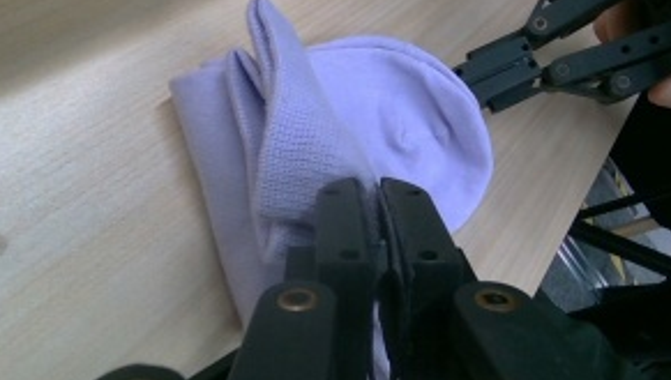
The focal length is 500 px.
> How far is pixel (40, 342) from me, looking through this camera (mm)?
121 mm.
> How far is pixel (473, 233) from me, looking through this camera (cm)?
21.7 cm.
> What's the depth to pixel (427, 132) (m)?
0.179 m.
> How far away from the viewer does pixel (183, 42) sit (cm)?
16.0 cm.
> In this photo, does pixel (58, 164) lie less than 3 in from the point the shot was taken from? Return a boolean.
False
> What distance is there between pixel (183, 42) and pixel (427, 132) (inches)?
3.5 in.
